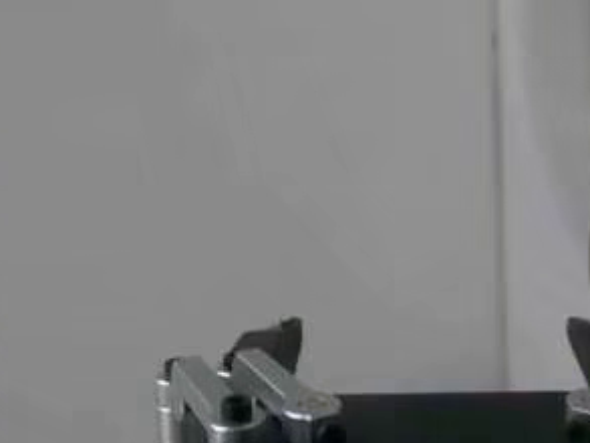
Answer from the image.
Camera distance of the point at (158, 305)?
67.2 cm

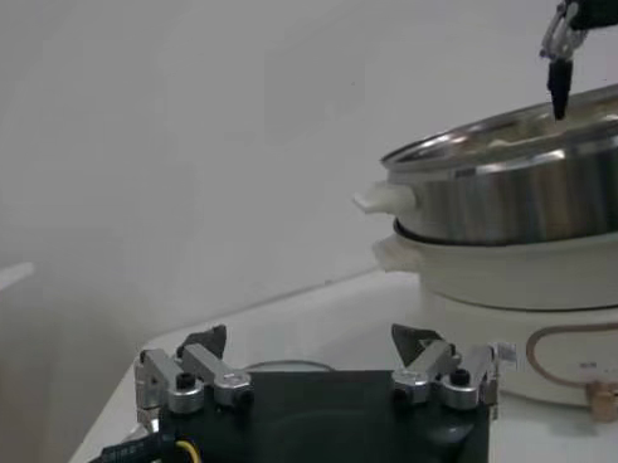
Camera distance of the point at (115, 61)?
66.9 cm

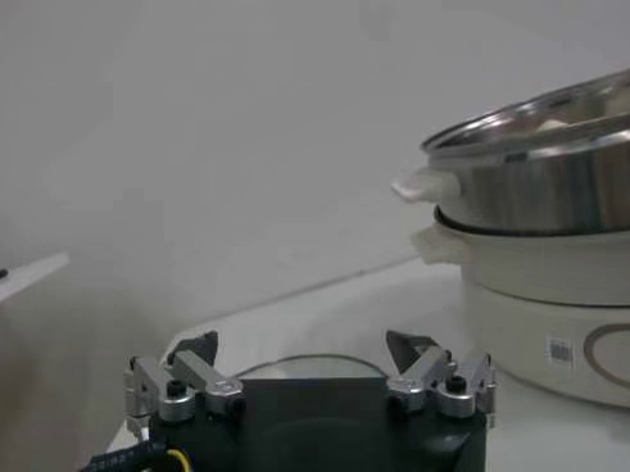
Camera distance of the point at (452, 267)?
68.0 cm

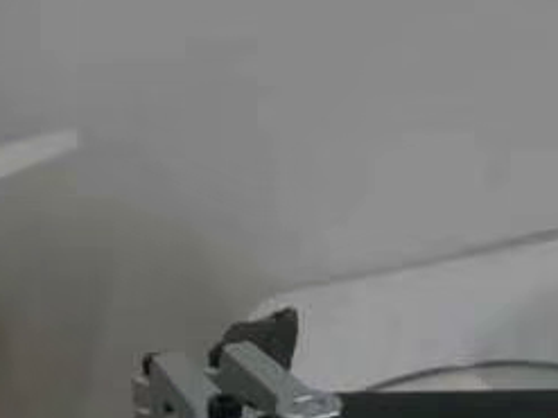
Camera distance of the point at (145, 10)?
73.7 cm

